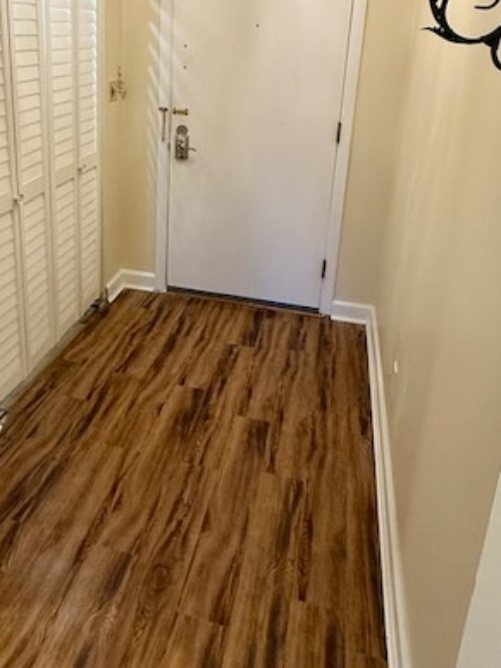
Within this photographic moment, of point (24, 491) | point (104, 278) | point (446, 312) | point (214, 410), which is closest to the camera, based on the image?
point (446, 312)

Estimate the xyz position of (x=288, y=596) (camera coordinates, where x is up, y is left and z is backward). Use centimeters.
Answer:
(-70, -8, -182)

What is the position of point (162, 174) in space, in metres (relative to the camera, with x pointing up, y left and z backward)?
(0.90, 0.50, -3.11)

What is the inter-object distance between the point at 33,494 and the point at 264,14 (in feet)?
7.76

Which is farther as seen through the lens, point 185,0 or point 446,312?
point 185,0

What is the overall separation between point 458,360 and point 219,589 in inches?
38.1

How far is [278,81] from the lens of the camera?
2.82 m

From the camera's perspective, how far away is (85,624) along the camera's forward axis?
5.42 ft

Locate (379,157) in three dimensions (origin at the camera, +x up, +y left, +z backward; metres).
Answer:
(0.91, -0.63, -2.92)

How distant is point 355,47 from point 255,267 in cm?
127

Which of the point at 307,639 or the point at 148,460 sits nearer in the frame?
the point at 307,639

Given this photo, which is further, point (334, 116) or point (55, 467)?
point (334, 116)

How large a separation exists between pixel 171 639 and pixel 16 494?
71 cm

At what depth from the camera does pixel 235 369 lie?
2.80 meters

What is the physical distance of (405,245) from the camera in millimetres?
2296

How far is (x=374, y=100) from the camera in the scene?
2.81 metres

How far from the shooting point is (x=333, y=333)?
10.5 ft

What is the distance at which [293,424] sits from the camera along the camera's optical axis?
98.3 inches

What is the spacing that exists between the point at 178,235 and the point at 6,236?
1.33 meters

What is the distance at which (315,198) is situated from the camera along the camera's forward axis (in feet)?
10.1

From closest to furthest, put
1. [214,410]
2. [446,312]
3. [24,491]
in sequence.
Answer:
[446,312]
[24,491]
[214,410]

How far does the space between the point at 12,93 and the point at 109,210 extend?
3.89 feet

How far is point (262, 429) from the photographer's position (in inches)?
96.3
